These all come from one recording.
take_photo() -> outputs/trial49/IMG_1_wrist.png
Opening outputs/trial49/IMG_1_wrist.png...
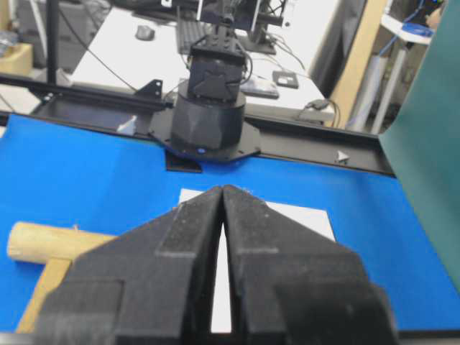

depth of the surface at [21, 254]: 49.7 centimeters
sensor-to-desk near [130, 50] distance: 132.0 centimeters
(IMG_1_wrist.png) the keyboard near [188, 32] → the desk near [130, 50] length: 27.1 centimeters
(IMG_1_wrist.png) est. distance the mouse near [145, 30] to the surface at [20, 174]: 92.0 centimeters
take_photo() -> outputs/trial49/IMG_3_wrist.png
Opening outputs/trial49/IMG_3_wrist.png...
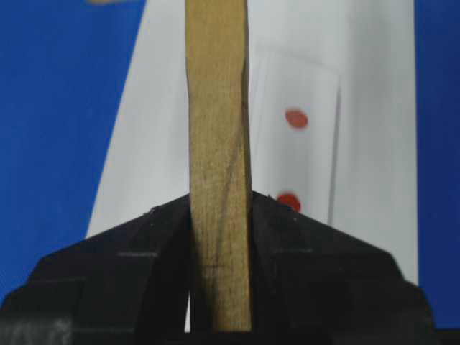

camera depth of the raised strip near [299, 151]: 30.8 centimeters
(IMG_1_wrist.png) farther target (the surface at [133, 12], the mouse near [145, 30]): the surface at [133, 12]
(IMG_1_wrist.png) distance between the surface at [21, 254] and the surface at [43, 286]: 5.3 centimeters
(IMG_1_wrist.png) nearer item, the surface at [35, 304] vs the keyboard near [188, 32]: the surface at [35, 304]
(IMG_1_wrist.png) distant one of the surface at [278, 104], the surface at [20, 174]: the surface at [278, 104]
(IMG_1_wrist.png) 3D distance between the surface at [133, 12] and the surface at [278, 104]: 75.4 centimeters
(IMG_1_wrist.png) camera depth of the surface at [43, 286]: 46.7 centimeters
